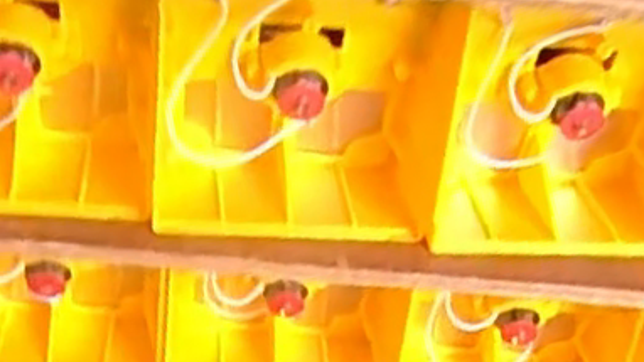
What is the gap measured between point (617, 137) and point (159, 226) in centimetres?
15.5

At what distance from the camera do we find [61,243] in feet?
1.049

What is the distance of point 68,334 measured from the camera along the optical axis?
0.416 metres

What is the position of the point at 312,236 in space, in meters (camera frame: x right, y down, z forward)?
(-0.003, 0.016, 0.331)

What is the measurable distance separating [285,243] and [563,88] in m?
0.092

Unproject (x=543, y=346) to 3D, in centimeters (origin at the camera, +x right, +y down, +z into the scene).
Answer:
(8.7, 6.5, 43.6)

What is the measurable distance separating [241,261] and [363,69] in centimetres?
6.7

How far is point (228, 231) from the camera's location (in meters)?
0.328

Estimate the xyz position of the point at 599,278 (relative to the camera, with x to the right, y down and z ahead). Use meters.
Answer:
(0.081, 0.029, 0.328)

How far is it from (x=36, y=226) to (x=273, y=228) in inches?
2.71

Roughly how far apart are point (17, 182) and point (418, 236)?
4.77 inches

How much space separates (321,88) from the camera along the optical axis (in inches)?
12.56

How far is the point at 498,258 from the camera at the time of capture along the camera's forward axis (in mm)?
330

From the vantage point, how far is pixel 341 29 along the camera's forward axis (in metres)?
0.324

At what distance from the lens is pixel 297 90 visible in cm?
31.4

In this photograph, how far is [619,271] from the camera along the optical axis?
331 millimetres

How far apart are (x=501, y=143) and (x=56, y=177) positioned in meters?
0.139

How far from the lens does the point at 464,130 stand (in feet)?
1.105
